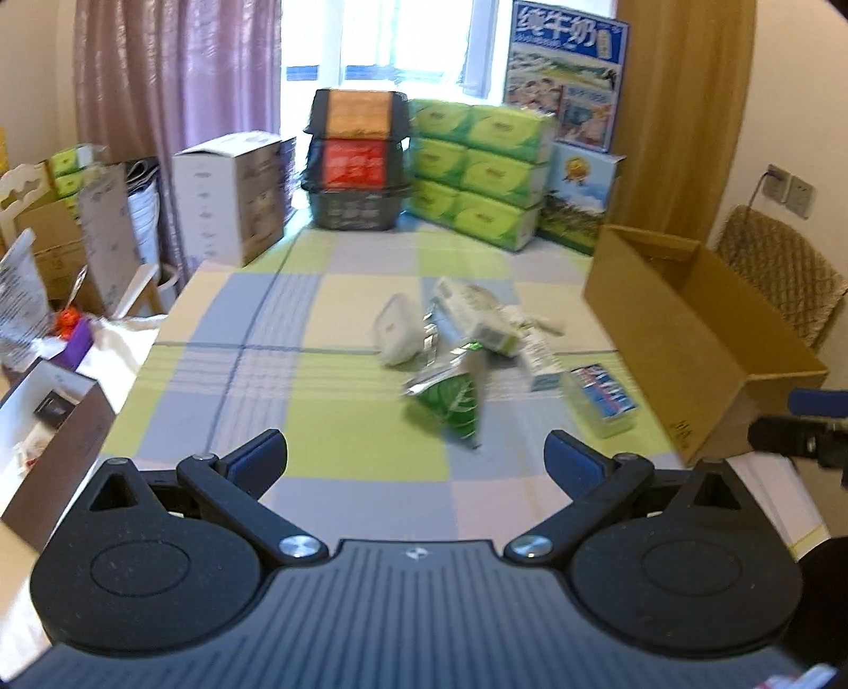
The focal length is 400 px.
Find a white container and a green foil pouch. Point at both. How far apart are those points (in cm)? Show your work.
White container: at (395, 336), depth: about 42.0 cm
Green foil pouch: at (451, 402), depth: about 35.7 cm
Offset in the image plane: about 8.1 cm
Depth offset = 42.0 - 35.7 = 6.3 cm
Straight-line distance = sqrt(offset in the image plane^2 + depth offset^2) = sqrt(8.1^2 + 6.3^2) = 10.3 cm
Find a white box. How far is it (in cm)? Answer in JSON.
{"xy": [230, 193], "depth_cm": 49.4}
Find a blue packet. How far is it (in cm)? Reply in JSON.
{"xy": [604, 398], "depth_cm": 37.3}
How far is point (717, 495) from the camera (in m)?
0.070
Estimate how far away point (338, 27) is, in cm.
126.6
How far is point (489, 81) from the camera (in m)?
1.485
